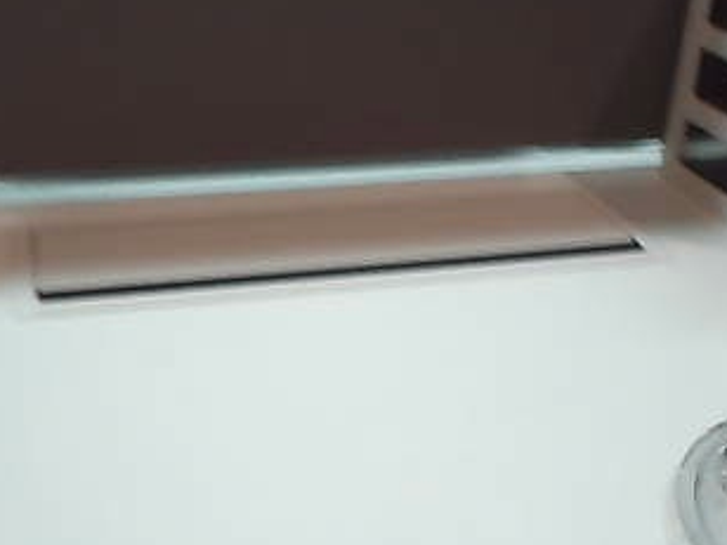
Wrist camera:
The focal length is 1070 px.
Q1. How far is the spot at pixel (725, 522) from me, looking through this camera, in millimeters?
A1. Looks like 214 millimetres.

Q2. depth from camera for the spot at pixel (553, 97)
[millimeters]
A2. Roughly 752 millimetres.

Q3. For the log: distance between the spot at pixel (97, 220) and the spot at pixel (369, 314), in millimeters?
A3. ~201 millimetres

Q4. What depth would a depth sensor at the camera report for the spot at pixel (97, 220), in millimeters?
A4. About 671 millimetres.

